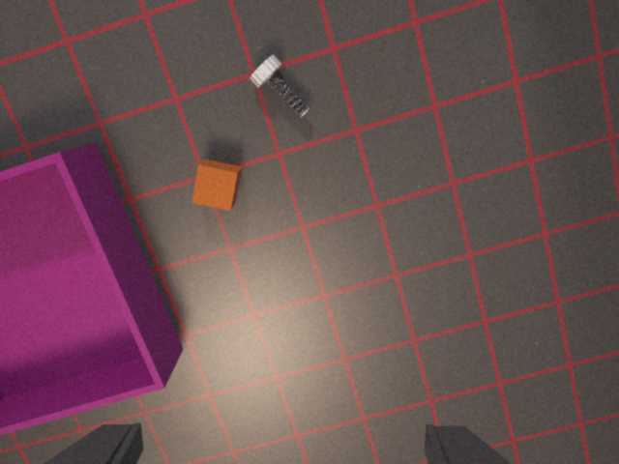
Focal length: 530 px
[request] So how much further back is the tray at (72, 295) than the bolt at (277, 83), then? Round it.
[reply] 5 centimeters.
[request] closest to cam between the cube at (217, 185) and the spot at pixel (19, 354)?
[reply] The cube at (217, 185).
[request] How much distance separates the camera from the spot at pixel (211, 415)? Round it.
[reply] 37 centimeters.
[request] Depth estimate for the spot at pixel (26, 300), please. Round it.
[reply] 35 centimeters.
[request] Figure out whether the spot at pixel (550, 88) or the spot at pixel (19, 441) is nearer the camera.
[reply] The spot at pixel (550, 88).
